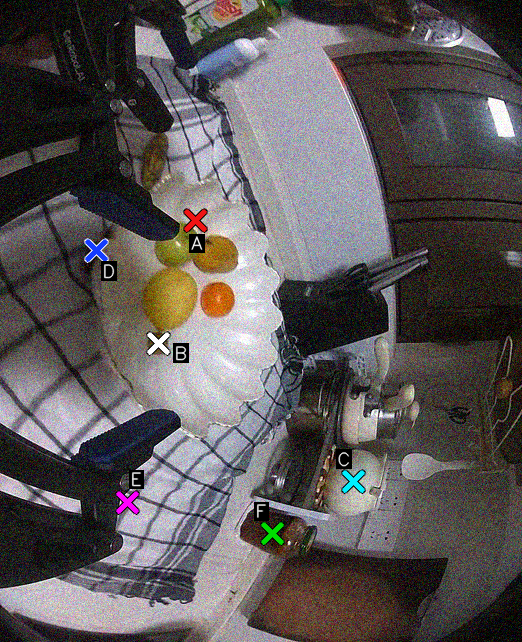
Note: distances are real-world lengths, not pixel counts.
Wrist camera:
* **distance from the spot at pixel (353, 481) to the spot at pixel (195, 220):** 536 mm.
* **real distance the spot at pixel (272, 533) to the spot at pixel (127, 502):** 313 mm.
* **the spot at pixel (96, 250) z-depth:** 204 mm.
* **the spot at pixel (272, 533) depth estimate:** 352 mm.
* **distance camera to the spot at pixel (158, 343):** 243 mm.
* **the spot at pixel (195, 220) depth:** 290 mm.
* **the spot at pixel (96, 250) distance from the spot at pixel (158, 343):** 115 mm.
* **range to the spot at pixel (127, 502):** 206 mm.
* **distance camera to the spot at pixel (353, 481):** 390 mm.
